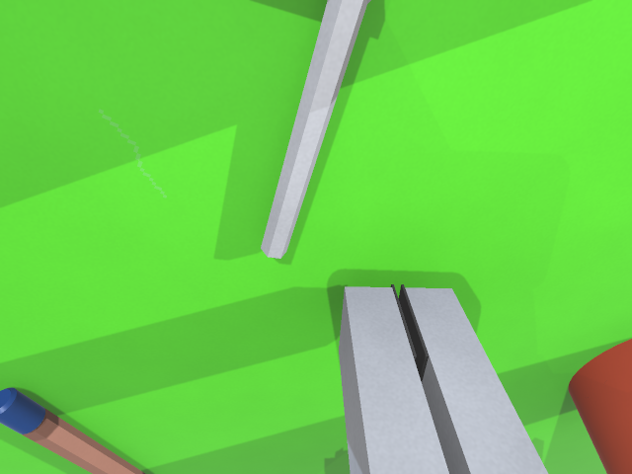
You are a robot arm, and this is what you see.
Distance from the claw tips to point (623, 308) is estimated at 8.8 cm.
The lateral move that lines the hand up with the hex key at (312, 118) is 2.1 cm to the left.
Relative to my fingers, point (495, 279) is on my right.
